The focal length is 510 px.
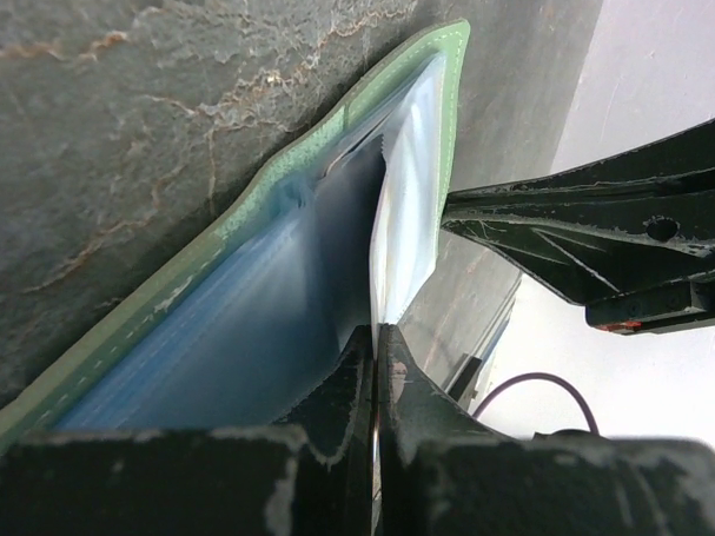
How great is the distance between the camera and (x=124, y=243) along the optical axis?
78 millimetres

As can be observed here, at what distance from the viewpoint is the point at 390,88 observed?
13.4cm

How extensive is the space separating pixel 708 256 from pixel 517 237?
0.220ft

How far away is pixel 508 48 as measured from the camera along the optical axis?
22.9 cm

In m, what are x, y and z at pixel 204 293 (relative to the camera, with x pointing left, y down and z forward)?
(0.028, 0.005, 0.094)

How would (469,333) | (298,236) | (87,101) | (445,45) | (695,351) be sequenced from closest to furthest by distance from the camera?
1. (87,101)
2. (298,236)
3. (445,45)
4. (469,333)
5. (695,351)

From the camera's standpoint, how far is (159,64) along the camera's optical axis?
0.073 meters

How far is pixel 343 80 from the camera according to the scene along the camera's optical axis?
0.116m

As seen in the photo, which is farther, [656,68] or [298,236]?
[656,68]

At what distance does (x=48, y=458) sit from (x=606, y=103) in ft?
2.007

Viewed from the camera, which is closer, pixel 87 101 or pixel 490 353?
pixel 87 101

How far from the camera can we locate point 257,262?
104 mm

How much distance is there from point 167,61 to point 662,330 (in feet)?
0.706

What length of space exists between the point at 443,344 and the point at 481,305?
0.099 meters

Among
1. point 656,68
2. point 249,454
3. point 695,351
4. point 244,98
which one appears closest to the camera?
point 249,454

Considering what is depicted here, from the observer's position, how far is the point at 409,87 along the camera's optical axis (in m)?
0.137

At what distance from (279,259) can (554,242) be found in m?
0.131

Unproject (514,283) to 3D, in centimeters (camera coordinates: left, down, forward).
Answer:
(-18.4, 1.8, 58.8)

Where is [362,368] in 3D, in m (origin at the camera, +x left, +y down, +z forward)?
(-0.001, 0.021, 0.107)

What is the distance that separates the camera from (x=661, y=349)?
59.6cm

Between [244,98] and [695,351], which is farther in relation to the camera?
[695,351]

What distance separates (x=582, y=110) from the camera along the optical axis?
1.808 feet
